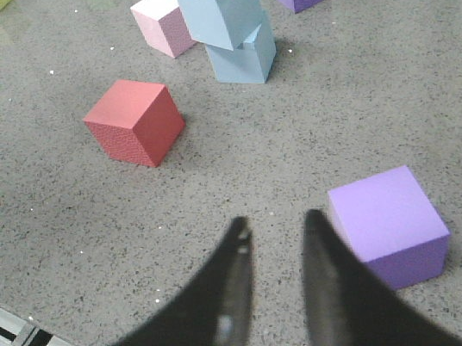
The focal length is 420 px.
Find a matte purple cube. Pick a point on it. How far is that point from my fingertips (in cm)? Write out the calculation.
Where the fingertips would meet: at (284, 245), depth ≈ 11.7 cm
Matte purple cube: at (383, 216), depth ≈ 28.5 cm
Forward = object depth - fingertip depth = 28.5 - 11.7 = 16.8 cm
Right of the fingertips ≈ 7.1 cm
Down from the fingertips ≈ 2.6 cm
Total distance = √(forward² + right² + down²) = √(16.8² + 7.1² + 2.6²) = 18.4 cm
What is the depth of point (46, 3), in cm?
74.1
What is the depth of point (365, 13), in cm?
55.3
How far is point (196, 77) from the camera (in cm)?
52.7
